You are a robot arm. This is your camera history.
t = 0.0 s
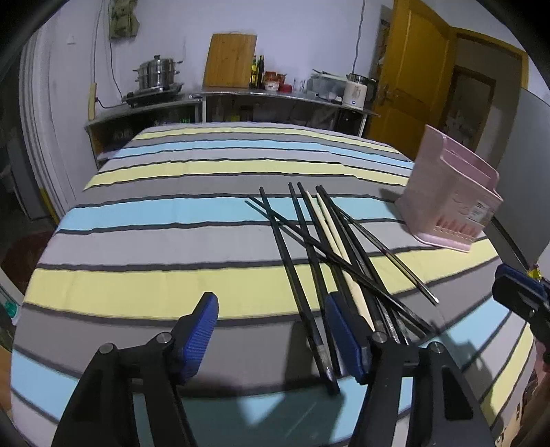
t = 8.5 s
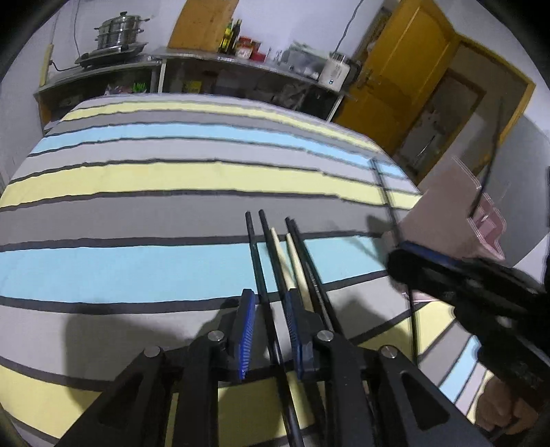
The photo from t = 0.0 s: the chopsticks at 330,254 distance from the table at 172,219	161 mm.
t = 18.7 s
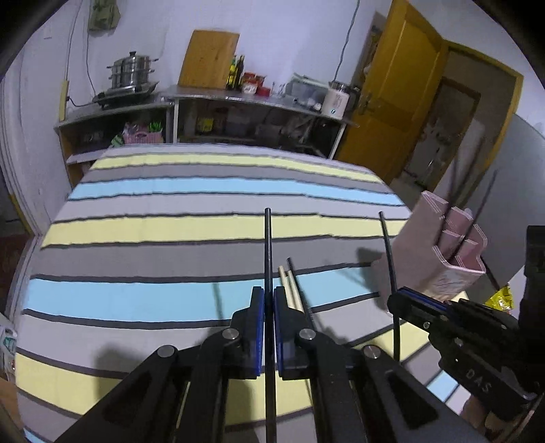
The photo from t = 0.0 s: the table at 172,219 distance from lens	203 mm.
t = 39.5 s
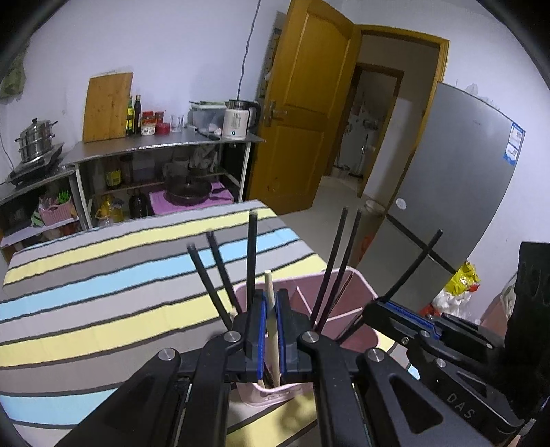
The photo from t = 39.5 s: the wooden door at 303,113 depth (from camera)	1365 mm.
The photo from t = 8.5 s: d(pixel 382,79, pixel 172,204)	1609 mm.
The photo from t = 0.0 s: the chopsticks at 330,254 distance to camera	188 mm.
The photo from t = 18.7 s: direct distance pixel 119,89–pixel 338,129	1347 mm.
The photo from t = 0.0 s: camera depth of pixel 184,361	64 mm.
